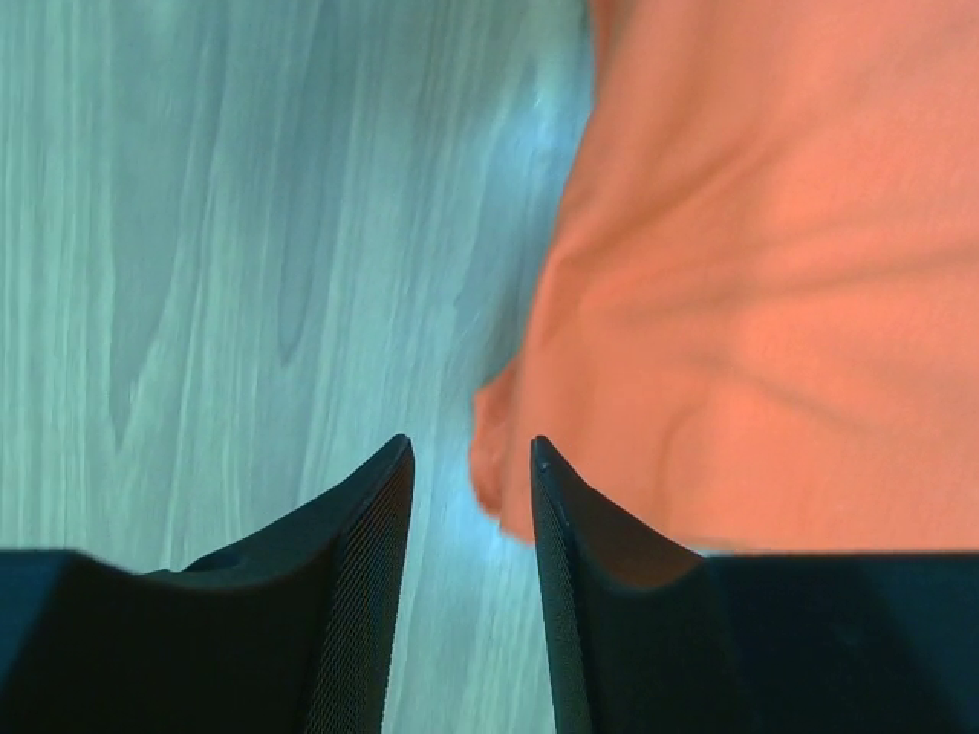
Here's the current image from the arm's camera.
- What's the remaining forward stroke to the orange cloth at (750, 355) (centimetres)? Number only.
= 6.6
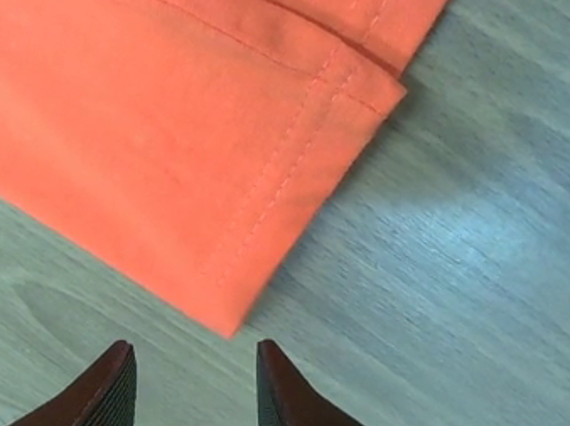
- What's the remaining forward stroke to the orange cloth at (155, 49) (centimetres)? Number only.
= 7.2
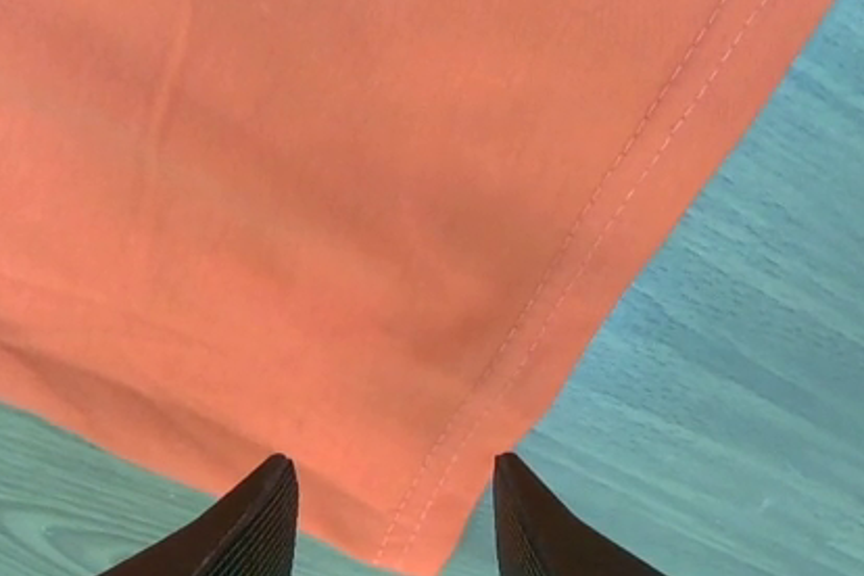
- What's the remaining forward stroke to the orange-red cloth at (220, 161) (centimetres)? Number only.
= 5.9
